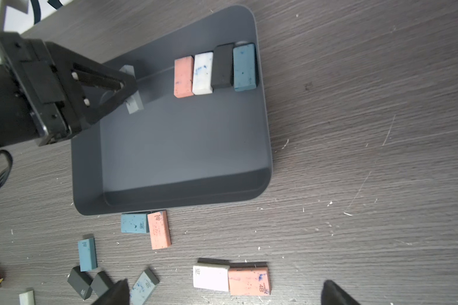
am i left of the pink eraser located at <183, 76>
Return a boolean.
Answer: False
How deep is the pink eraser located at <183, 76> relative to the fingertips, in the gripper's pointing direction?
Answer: 21.3 centimeters
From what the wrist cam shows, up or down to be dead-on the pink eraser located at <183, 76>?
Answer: Up
